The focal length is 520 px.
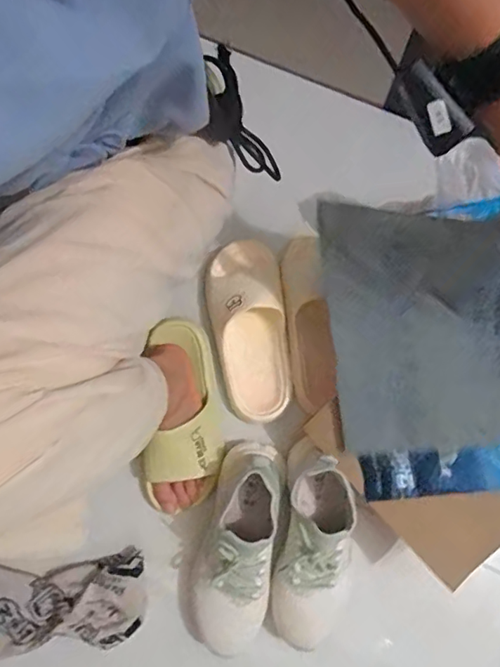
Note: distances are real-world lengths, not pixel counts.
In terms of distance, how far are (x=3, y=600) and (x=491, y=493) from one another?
0.625m

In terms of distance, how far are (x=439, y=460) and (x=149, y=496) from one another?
1.252 feet

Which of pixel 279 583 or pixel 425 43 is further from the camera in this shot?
pixel 279 583

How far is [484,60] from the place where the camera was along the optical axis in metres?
0.383

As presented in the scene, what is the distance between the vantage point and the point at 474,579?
737mm

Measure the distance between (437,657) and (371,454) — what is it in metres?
0.357

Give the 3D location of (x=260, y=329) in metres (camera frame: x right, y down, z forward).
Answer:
(0.015, -0.006, 0.760)

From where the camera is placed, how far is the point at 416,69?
0.402m

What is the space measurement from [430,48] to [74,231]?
0.295 metres

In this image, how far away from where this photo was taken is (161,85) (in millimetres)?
339

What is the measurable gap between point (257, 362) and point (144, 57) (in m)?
0.535

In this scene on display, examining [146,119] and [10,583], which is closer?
[146,119]

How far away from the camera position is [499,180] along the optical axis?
634 mm

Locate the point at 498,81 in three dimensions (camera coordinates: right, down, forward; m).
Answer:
(0.185, -0.187, 0.388)

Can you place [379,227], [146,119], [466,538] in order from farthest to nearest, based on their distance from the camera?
[466,538], [379,227], [146,119]

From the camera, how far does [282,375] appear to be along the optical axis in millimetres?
750

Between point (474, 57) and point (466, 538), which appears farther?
point (466, 538)

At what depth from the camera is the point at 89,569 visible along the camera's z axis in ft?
2.257

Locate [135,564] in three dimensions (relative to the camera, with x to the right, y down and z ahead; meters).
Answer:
(-0.149, 0.300, 0.677)

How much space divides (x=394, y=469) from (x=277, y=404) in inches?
7.30

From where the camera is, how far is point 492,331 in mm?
607

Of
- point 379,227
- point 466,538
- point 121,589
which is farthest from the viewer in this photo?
point 121,589

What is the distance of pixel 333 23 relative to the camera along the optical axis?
51.9 cm
